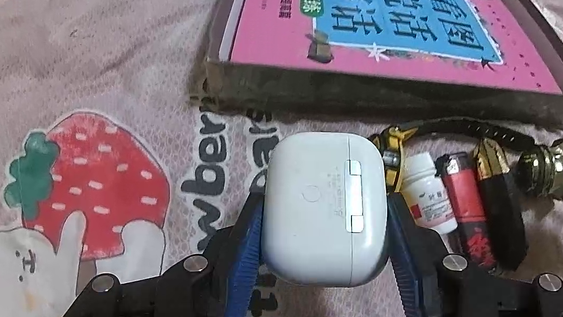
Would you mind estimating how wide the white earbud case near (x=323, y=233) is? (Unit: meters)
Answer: Around 0.040 meters across.
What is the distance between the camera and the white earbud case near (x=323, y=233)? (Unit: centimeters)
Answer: It's about 9.8 centimeters away.
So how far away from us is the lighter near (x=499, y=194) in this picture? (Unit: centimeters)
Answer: Somewhere near 17.2 centimeters.
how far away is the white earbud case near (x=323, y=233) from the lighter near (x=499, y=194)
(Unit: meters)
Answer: It comes to 0.128 meters.
